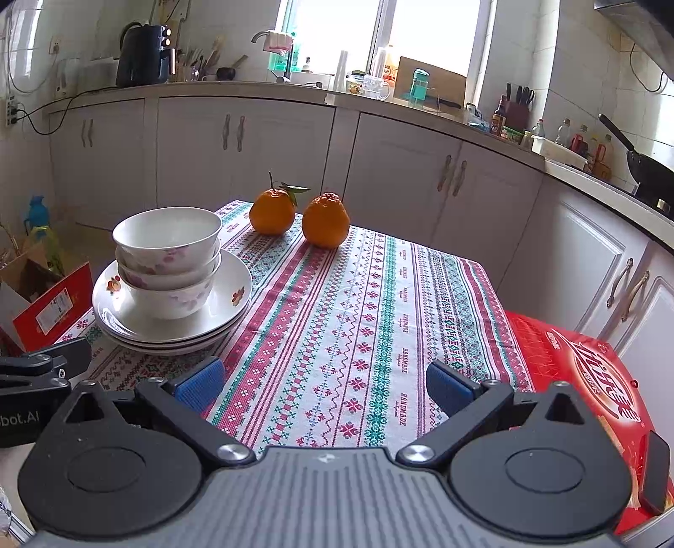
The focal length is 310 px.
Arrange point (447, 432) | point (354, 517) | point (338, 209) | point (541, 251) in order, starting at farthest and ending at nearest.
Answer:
point (541, 251) > point (338, 209) > point (447, 432) > point (354, 517)

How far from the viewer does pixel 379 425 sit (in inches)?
10.52

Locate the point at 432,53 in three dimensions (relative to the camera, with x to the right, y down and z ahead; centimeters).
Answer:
(56.3, -125.2, 124.8)

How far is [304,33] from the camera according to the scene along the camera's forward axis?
1271mm

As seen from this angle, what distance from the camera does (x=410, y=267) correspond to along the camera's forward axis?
0.548 m

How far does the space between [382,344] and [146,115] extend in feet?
4.441

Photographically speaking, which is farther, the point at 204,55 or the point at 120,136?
the point at 204,55

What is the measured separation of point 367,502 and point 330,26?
6.142ft

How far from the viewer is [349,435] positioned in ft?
0.834

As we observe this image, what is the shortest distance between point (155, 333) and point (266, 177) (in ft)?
3.269

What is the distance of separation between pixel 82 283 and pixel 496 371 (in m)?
0.991

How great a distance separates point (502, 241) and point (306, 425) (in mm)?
1210

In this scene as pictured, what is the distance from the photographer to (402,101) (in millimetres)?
1235

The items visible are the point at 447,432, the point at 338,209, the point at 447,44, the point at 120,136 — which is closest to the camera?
the point at 447,432

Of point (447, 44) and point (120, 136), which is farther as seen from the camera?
point (447, 44)

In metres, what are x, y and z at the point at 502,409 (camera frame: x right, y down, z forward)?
(0.050, 0.034, 0.075)

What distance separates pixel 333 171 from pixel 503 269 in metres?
0.827

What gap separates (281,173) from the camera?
1145mm

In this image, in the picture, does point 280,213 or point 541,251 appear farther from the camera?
point 541,251

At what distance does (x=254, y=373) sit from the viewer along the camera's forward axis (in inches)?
11.59

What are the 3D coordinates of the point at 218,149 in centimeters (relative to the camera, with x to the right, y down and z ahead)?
(-43.0, -55.7, 111.2)

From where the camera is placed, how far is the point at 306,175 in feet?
3.734

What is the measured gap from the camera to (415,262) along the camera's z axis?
56.9 cm
